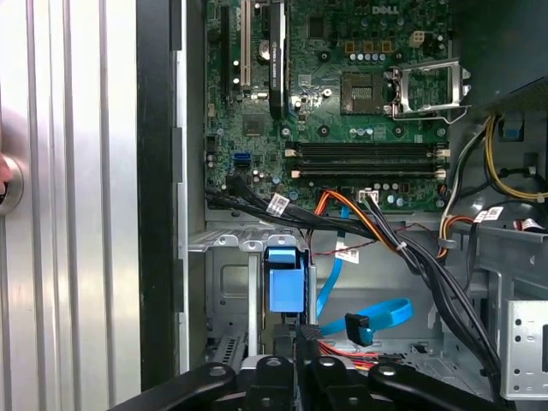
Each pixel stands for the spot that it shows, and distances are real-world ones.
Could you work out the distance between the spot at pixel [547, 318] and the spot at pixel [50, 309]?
about 450 mm
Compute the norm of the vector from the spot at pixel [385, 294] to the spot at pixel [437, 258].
about 77 mm
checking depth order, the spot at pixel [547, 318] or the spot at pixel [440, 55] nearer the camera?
the spot at pixel [547, 318]
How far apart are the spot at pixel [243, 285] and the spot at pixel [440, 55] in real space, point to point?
about 310 mm
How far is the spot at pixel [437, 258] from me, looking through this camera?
about 312 mm
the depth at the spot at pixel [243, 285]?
about 364 mm
